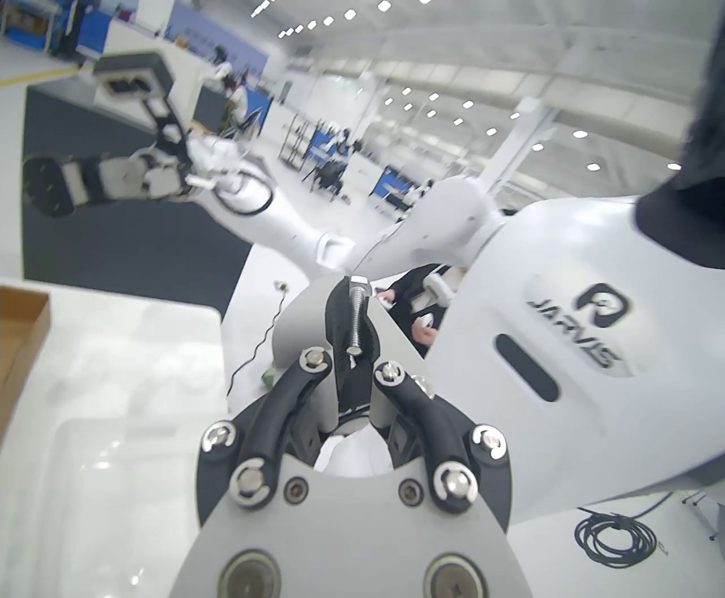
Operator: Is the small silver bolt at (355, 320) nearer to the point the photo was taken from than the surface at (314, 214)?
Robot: yes
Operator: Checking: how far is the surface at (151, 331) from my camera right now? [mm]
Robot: 527 millimeters
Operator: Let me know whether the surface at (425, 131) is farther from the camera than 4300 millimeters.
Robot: yes
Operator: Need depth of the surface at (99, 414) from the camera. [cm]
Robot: 37.9 centimeters
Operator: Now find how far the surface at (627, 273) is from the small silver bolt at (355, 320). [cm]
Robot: 22.4 centimeters
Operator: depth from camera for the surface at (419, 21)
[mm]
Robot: 5276 millimeters
